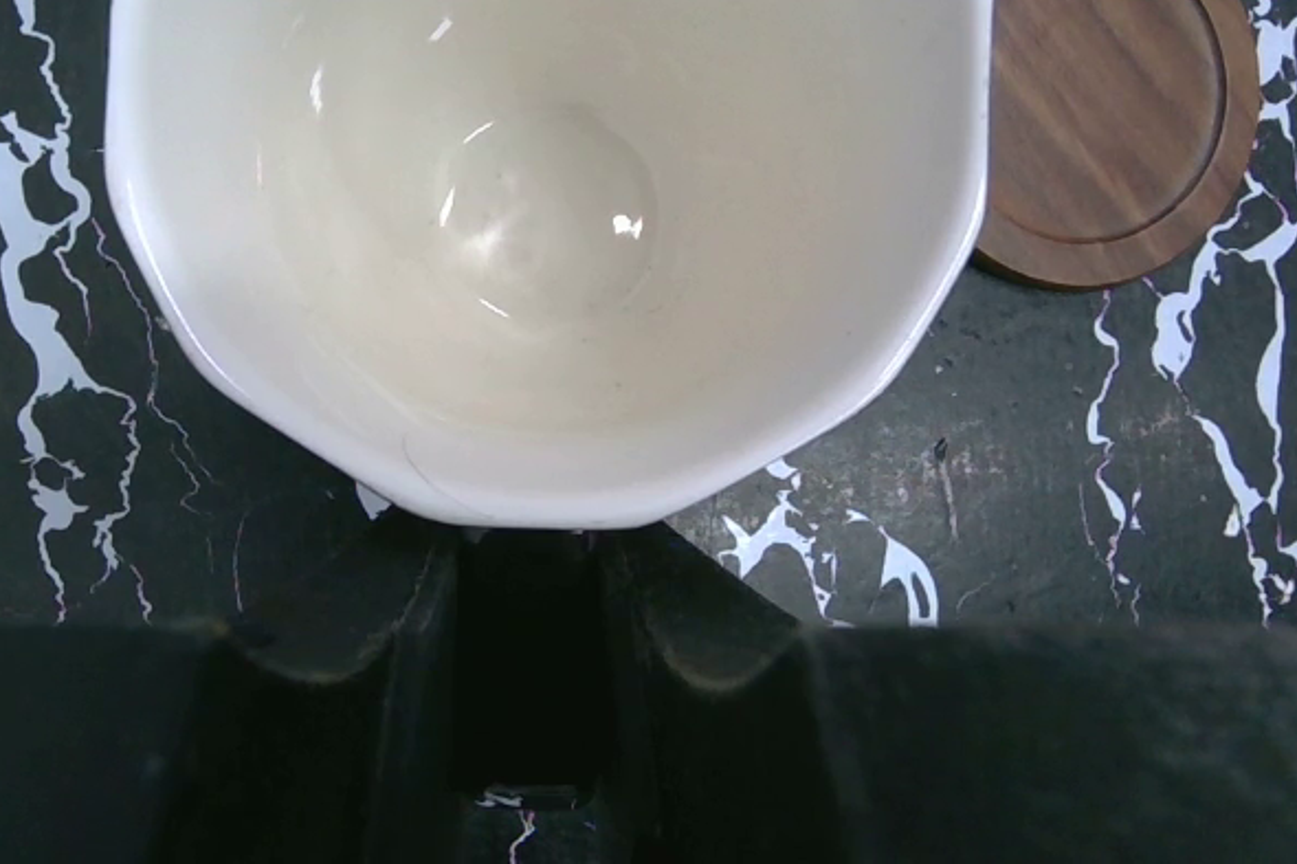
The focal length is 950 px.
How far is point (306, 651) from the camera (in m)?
0.069
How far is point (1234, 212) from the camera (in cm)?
22.8
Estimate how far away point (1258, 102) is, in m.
0.220
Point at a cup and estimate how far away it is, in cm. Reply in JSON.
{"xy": [550, 60], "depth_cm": 11.8}
